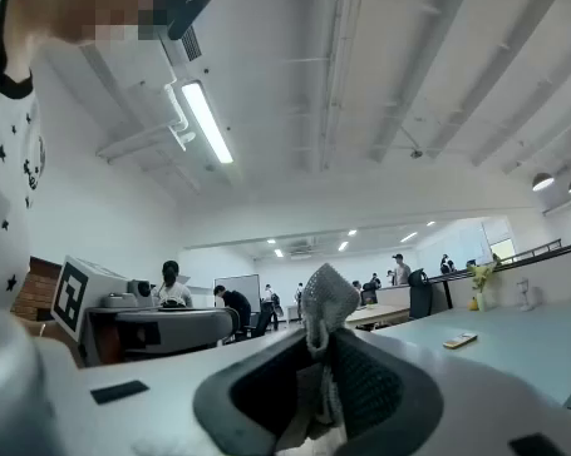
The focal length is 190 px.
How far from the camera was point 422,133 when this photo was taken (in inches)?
112.17

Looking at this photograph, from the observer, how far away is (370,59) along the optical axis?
5.715 ft

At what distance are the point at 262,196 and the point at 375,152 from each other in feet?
7.884

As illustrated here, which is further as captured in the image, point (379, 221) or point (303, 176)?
point (303, 176)

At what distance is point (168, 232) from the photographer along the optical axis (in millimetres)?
3223

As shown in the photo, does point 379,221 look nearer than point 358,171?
Yes

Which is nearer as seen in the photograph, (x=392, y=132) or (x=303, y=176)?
(x=392, y=132)

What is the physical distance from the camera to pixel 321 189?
344.3cm

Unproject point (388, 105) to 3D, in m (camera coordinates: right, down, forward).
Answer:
(1.497, -1.932, 2.346)

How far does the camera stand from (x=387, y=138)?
287.2cm

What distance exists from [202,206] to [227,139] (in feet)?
4.696

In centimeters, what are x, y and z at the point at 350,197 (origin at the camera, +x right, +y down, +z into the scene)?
(119.1, -57.9, 332.7)

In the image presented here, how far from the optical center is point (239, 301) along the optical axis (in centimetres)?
328.4

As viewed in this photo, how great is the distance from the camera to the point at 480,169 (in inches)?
125.71

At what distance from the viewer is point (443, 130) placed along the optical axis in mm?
2733

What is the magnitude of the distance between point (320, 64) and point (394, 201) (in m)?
2.646

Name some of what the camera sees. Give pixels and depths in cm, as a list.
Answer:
- grey knitted cloth (323, 288): 9.7 cm
- calculator (461, 340): 48.6 cm

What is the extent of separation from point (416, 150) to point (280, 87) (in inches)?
83.30
